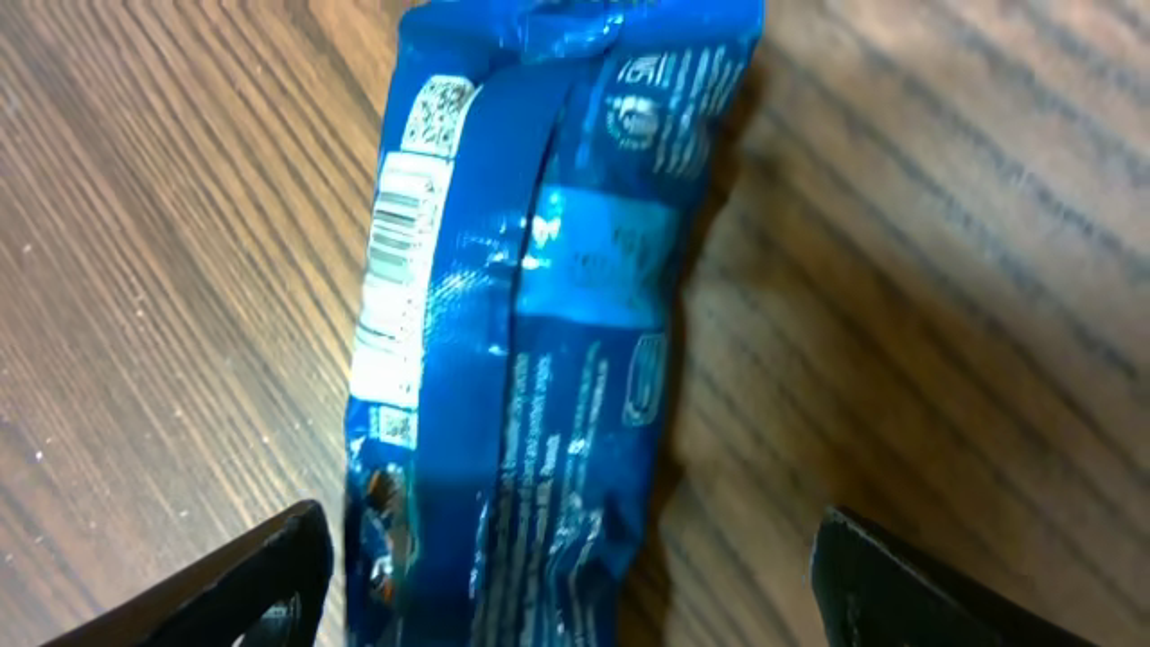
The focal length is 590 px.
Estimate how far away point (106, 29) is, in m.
0.136
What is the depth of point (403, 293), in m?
0.081
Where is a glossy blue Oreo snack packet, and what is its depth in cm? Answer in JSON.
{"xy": [561, 97], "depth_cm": 7.6}
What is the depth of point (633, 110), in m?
0.075
